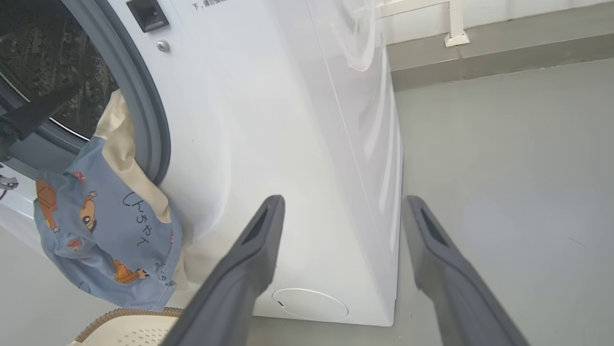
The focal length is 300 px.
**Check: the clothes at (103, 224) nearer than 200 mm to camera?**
No.

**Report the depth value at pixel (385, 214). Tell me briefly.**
It's roughly 405 mm from the lens.

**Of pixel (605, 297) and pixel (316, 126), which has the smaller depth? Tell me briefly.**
That's pixel (316, 126).

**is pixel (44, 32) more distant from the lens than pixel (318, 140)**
Yes.

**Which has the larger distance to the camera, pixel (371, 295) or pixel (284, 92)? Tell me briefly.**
I'd go with pixel (371, 295).

